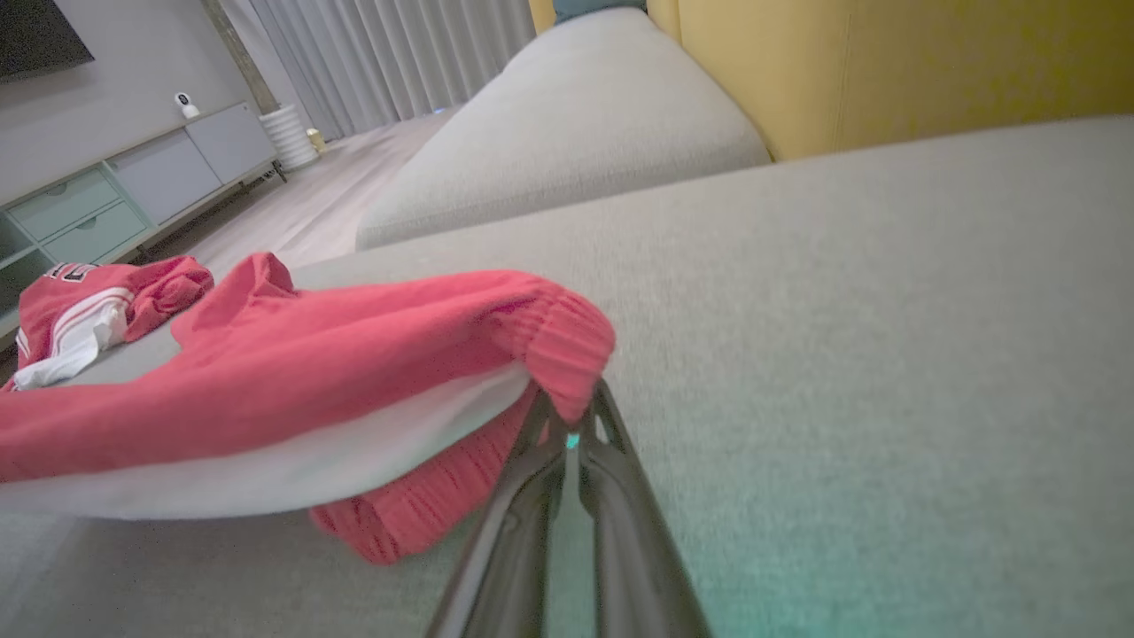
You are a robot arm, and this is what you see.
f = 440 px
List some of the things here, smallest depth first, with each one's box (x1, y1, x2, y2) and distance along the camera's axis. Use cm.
- grey sofa: [0, 117, 1134, 638], 14.4 cm
- yellow sofa backrest: [649, 0, 1134, 159], 41.5 cm
- grey sofa: [356, 8, 770, 250], 61.7 cm
- tv cabinet: [0, 103, 279, 348], 173.9 cm
- white ribbed pot: [260, 105, 320, 172], 281.9 cm
- grey curtain: [252, 0, 535, 139], 323.2 cm

